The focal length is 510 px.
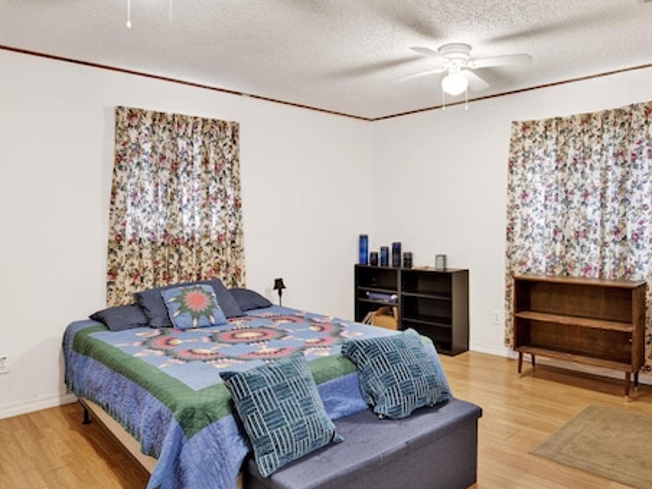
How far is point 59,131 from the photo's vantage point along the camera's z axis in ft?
13.2

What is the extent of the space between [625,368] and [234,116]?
410 cm

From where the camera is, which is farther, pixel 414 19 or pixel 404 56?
pixel 404 56

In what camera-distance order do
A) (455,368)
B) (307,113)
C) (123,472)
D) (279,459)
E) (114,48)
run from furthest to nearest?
(307,113) > (455,368) > (114,48) > (123,472) > (279,459)

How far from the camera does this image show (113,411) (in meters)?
2.96

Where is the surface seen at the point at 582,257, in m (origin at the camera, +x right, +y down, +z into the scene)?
(2.29, 0.11, 4.39)

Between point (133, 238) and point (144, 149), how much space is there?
76 centimetres

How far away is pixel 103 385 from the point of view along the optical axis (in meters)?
3.11

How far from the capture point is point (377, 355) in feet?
9.08

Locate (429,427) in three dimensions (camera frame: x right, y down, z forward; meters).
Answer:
(0.51, 0.90, 2.51)

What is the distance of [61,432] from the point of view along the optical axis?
3.57 metres

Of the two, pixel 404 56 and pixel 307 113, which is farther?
pixel 307 113

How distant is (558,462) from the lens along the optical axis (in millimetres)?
2896

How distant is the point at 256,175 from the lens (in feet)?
17.0

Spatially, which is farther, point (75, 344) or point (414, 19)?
point (75, 344)

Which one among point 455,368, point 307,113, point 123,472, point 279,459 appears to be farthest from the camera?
point 307,113

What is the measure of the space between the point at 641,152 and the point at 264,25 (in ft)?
10.4

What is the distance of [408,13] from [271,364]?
2182mm

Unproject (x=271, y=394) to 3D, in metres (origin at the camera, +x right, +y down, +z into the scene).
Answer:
(-0.23, 0.65, 2.27)

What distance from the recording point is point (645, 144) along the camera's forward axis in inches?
156

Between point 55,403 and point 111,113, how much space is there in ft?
7.62

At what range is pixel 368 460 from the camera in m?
2.21

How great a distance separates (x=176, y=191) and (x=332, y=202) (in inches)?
78.0
